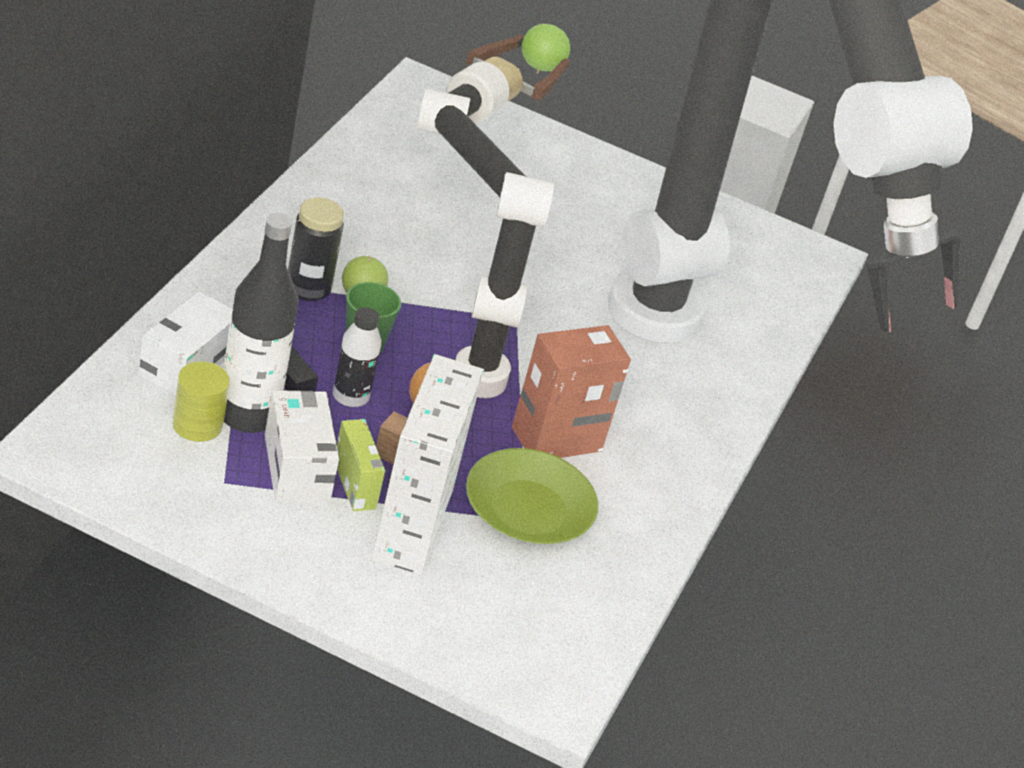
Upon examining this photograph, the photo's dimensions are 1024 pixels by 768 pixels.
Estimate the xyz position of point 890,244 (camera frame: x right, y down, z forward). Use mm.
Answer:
(423, -156, 2311)

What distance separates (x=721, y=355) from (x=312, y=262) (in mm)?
582

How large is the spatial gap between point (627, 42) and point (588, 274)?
1936 millimetres

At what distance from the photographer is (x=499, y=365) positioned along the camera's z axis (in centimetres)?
268.4

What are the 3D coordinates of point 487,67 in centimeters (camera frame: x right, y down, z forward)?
(-3.3, -42.7, 279.1)

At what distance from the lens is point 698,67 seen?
2632mm

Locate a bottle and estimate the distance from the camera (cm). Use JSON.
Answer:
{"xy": [358, 359], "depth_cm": 257.3}

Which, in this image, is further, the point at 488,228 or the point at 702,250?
the point at 488,228

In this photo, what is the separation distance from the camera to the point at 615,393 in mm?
2586

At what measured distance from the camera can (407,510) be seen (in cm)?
236.7

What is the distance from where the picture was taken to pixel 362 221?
2.92m

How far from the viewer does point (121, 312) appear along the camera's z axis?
10.154 feet

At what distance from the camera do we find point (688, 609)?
11.246 ft

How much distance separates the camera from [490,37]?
465.3 cm

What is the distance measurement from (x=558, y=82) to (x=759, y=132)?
0.76m

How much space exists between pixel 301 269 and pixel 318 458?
1.248ft

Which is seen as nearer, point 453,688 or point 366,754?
point 453,688

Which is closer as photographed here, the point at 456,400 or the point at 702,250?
the point at 456,400
